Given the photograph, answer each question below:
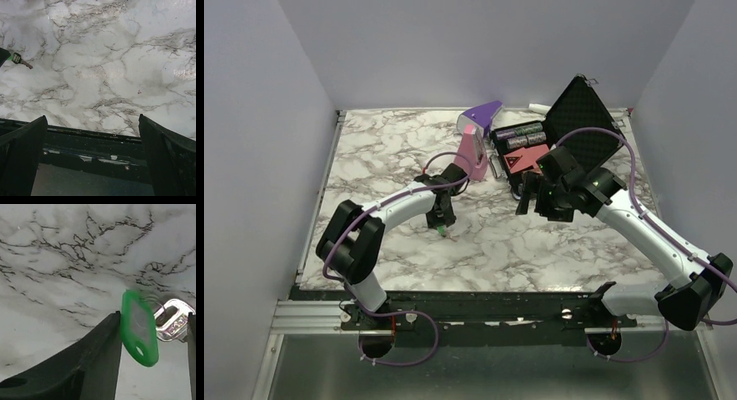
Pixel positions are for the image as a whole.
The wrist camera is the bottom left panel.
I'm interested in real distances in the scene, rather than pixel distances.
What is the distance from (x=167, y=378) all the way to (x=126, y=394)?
0.031 meters

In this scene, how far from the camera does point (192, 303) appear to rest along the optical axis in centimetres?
17.0

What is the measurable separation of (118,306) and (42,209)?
6.3 centimetres

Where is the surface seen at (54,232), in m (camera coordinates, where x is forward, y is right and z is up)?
(0.162, -0.020, 0.033)

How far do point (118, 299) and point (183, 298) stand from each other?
34 mm

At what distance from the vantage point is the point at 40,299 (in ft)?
0.615

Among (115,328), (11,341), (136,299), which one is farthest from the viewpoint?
(11,341)

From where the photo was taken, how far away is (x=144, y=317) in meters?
0.158

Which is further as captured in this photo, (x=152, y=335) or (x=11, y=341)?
(x=11, y=341)

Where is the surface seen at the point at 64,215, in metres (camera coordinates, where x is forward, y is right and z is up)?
(0.156, -0.015, 0.040)

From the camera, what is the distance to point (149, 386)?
213 mm

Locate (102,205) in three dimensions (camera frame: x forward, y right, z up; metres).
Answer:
(0.149, 0.002, 0.044)

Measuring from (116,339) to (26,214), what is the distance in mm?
73

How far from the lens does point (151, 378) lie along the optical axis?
0.685ft

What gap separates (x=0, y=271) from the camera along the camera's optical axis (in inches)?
7.15

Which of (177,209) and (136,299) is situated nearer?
(177,209)

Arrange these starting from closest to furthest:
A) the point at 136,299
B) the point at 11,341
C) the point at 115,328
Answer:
the point at 115,328 < the point at 136,299 < the point at 11,341

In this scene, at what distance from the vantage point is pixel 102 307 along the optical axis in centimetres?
18.3

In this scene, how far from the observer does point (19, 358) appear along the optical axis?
21.8 cm

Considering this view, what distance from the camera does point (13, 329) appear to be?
0.204m

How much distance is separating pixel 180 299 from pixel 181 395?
0.253 feet

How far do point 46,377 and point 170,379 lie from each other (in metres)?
0.139

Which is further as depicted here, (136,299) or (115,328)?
(136,299)
